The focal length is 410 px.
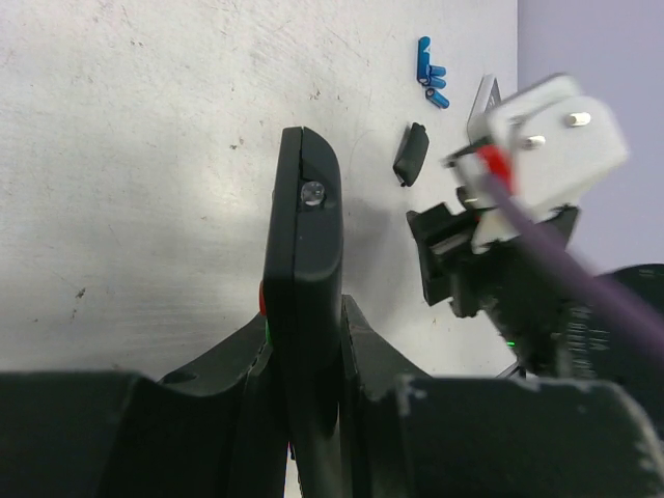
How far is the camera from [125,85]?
0.157m

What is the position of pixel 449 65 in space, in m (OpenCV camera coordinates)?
(0.138, -0.216, 0.466)

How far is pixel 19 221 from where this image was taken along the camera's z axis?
12.9cm

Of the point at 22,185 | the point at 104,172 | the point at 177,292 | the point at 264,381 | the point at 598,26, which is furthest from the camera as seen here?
the point at 598,26

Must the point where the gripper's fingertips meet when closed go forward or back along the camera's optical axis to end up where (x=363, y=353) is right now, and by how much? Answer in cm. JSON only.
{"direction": "back", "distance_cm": 6.1}

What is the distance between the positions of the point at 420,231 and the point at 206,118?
12.2cm

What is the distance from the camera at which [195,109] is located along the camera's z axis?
0.184 metres

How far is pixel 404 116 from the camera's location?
36.3cm

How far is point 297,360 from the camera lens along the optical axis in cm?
7.6

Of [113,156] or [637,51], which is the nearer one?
[113,156]

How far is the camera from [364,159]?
1.004ft

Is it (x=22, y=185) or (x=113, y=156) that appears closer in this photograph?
(x=22, y=185)

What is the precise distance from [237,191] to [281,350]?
0.144 meters

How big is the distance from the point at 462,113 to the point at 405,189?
203 millimetres

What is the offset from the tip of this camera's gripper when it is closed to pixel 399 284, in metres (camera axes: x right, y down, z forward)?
(0.066, 0.010, 0.204)

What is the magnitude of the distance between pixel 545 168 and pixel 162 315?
16.9 centimetres

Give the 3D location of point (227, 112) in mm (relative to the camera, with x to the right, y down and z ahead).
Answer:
(-50, -69, 199)

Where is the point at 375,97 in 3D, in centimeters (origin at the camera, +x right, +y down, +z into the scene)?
(3.6, -12.3, 32.0)

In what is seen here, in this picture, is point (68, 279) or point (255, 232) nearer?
point (68, 279)

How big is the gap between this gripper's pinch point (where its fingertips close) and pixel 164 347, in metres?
0.072

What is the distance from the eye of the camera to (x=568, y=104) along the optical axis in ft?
0.527

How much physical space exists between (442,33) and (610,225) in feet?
1.607

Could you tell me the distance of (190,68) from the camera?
0.182 meters

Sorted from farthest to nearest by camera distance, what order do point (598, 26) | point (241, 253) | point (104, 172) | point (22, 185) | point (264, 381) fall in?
point (598, 26) > point (241, 253) > point (104, 172) > point (22, 185) > point (264, 381)

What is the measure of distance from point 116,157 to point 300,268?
0.123m

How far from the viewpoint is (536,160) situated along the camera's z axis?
0.164 meters

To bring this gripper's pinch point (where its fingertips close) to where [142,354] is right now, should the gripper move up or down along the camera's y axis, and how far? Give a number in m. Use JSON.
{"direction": "down", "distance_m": 0.023}
